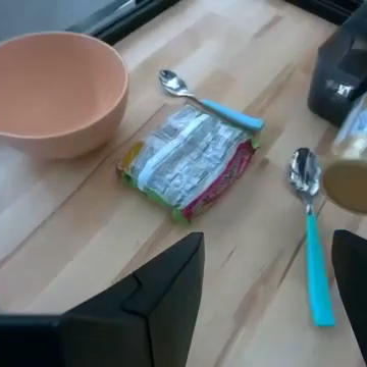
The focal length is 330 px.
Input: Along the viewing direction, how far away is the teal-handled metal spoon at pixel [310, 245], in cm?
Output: 31.4 cm.
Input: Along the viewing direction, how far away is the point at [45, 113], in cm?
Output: 39.8 cm.
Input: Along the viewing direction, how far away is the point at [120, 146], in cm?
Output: 39.6 cm.
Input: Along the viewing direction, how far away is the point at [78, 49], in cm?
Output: 38.9 cm.
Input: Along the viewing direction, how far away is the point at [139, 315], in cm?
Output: 6.0 cm.
